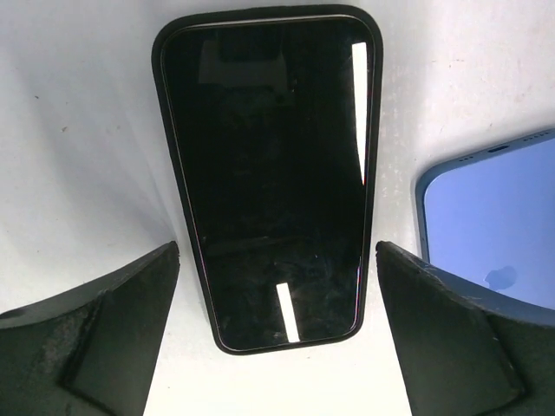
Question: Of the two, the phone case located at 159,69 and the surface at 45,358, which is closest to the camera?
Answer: The surface at 45,358.

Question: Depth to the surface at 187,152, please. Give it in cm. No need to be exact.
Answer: 13 cm.

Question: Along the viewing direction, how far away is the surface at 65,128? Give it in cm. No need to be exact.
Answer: 12 cm.

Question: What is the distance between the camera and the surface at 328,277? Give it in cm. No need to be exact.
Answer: 16 cm.

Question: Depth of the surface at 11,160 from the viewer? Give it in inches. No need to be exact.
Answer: 5 in.

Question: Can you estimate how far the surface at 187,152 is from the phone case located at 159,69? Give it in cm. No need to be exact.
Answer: 3 cm.

